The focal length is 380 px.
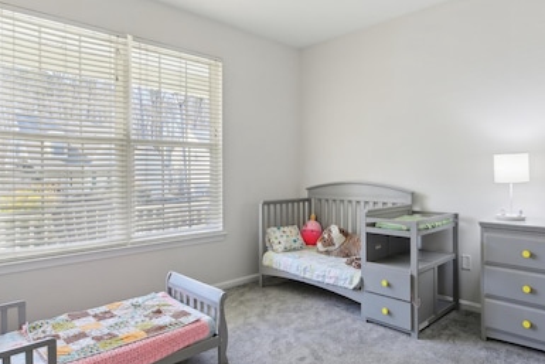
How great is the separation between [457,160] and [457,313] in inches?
50.8

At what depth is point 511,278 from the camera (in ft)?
7.65

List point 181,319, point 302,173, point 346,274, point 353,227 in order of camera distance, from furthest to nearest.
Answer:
1. point 302,173
2. point 353,227
3. point 346,274
4. point 181,319

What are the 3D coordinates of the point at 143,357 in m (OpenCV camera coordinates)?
(-0.66, 0.93, 2.14)

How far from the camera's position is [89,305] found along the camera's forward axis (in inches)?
125

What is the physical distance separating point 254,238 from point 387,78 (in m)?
2.18

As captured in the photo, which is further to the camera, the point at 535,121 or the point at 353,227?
the point at 353,227

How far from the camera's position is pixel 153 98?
349cm

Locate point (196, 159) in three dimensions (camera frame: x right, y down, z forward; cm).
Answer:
(-70, -22, 378)

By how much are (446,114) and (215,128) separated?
221 cm

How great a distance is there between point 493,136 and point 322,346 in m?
2.11

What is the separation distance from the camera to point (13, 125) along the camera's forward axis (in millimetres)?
2847

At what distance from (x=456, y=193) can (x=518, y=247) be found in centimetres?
89

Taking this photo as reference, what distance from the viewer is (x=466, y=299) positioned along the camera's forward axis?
307 cm

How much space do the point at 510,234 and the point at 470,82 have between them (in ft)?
4.51

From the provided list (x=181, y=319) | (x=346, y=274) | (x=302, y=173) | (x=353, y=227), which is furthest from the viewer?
(x=302, y=173)

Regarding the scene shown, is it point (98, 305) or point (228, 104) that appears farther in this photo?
point (228, 104)

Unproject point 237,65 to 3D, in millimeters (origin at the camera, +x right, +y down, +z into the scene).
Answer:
(-335, -1211, 4012)

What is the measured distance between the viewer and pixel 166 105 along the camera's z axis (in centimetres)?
357

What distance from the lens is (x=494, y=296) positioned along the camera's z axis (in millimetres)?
2424

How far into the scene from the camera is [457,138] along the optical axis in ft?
10.2

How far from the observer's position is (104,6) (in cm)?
320

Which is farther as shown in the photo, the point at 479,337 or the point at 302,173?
the point at 302,173
